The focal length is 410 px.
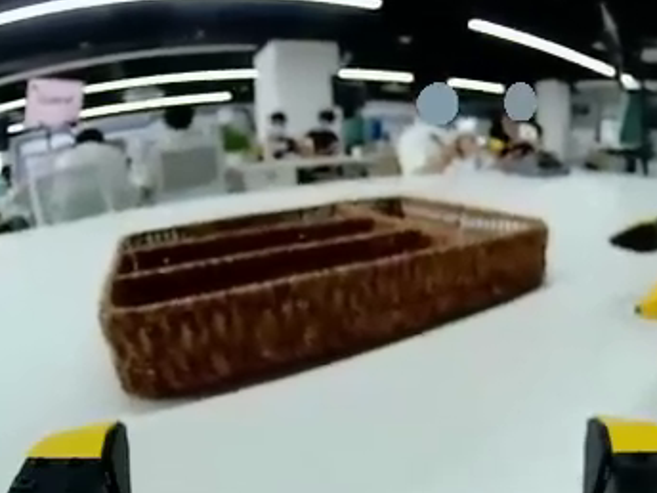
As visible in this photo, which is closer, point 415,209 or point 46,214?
point 415,209

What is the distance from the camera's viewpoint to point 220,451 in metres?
0.158

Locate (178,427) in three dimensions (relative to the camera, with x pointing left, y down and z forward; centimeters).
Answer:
(7.4, 8.8, 17.4)

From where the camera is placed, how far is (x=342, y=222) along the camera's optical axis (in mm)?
415

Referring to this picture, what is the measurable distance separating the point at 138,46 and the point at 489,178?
3959 millimetres

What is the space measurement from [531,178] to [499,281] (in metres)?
1.064

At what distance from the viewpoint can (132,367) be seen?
0.191m

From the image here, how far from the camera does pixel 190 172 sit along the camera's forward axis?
7.541 ft

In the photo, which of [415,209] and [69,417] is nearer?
[69,417]

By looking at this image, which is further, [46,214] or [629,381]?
[46,214]

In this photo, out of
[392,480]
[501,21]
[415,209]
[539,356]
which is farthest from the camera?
[501,21]

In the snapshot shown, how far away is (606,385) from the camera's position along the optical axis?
172mm

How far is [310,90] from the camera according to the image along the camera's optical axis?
388.5cm

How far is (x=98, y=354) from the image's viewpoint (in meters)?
0.245

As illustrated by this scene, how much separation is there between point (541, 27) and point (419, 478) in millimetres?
4842

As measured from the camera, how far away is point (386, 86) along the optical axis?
172.16 inches

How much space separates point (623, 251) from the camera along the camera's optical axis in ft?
1.290

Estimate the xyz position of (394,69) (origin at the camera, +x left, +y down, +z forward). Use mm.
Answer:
(-743, -2014, 4259)

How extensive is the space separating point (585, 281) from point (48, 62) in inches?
194.84

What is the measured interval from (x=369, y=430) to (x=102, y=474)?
0.124 meters

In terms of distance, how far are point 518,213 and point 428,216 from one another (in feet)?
0.885

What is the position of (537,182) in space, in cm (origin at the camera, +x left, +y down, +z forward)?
(-62.7, -19.5, 109.0)

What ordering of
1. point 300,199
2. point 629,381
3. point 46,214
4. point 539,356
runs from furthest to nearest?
1. point 46,214
2. point 300,199
3. point 539,356
4. point 629,381
